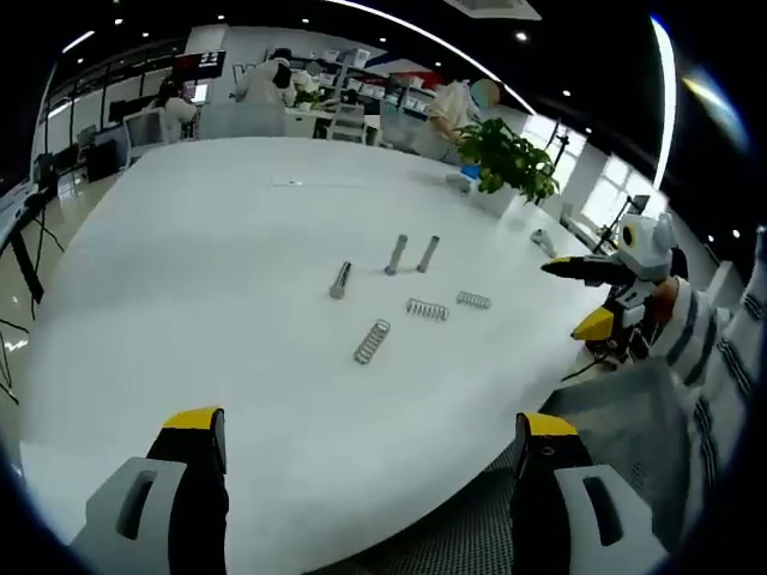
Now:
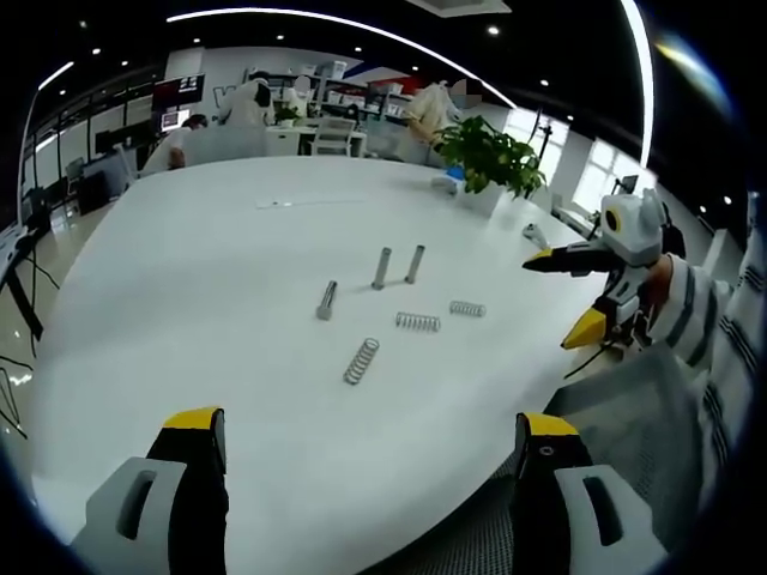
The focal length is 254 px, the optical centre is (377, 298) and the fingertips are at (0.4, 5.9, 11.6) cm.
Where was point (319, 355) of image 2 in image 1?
[330, 333]
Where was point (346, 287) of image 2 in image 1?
[360, 269]
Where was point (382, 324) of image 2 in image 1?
[394, 308]
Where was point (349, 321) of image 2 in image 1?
[361, 302]
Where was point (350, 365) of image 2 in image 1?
[361, 345]
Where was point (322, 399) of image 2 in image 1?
[331, 377]
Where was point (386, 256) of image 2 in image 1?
[402, 243]
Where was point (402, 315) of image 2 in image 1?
[413, 302]
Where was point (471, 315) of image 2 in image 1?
[477, 307]
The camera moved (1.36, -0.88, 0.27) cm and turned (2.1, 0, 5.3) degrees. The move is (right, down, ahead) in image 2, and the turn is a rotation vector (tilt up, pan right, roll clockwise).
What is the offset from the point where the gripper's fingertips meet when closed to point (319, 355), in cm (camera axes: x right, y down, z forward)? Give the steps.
In image 1: (330, 333)
Lens distortion: small
Without the rotation = (330, 333) rotated by (-2.1, 0, -5.3) degrees = (334, 347)
Disparity in x = 334 − 319 = 15 px
Pixels from centre = 334 − 377 = -43 px
Depth = (focal length × move right − pixels from centre × move ahead) / disparity = (254 × 1.36 − (-43) × 0.27) / 15 = (345.44 − (-11.61)) / 15 = 357.05 / 15 = 23.8 cm
Right of the camera ≈ -5.6 cm
Down from the camera ≈ 5.5 cm
From the fingertips = (right, down, depth) − fingertips = (-5.6, 5.5, 23.8) − (0.4, 5.9, 11.6) = (-6.0, -0.4, 12.2) cm
Would closing now pinch that exact spot? no
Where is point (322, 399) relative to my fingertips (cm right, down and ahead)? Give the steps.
In image 1: (331, 377)
Lens distortion: too large to triangulate
Depth by eye ≈ 20.5 cm
Right of the camera ≈ -4.7 cm
Down from the camera ≈ 8.8 cm
From the fingertips = (right, down, depth) − fingertips = (-4.7, 8.8, 20.5) − (0.4, 5.9, 11.6) = (-5.1, 2.9, 8.9) cm
Would closing now pinch that exact spot? no
